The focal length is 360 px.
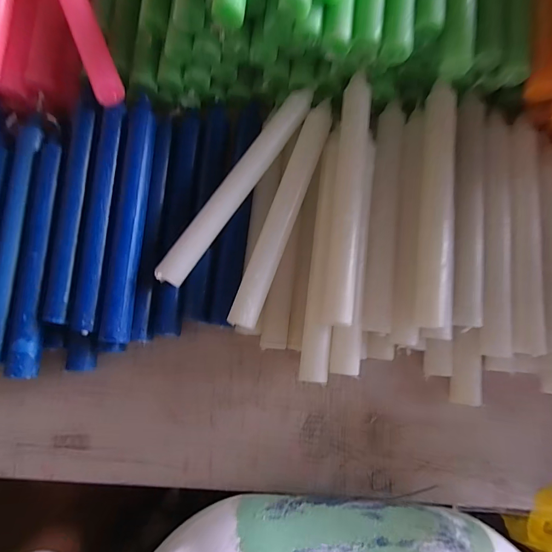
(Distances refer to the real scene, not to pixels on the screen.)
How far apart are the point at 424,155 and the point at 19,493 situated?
0.747 meters

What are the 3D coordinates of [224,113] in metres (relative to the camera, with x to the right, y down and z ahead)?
(-0.047, -0.149, 0.326)

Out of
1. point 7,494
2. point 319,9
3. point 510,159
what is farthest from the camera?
point 7,494

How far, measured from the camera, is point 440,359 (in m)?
0.296

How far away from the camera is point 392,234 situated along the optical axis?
288 millimetres

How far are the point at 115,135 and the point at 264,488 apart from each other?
1.054 feet

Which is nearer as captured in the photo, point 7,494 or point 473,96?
point 473,96

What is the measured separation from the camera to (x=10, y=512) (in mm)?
557

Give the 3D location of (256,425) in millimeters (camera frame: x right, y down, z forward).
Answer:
(-16, 126, 301)

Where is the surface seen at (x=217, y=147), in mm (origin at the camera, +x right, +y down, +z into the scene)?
(-52, -115, 319)

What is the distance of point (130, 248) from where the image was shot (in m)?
0.284

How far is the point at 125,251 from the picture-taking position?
0.282 meters

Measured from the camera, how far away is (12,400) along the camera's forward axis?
307mm

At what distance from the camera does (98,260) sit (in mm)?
285

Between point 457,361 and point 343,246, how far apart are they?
14.0cm

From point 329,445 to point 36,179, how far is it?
32.9 cm

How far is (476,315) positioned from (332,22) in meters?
0.251

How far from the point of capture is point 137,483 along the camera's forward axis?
301mm

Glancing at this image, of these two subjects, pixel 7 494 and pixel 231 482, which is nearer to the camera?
pixel 231 482

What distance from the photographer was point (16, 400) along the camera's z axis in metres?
0.307

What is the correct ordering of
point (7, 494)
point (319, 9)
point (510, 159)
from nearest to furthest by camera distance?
point (319, 9), point (510, 159), point (7, 494)

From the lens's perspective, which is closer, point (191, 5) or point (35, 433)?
point (191, 5)

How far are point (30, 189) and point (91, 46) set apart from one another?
4.96 inches
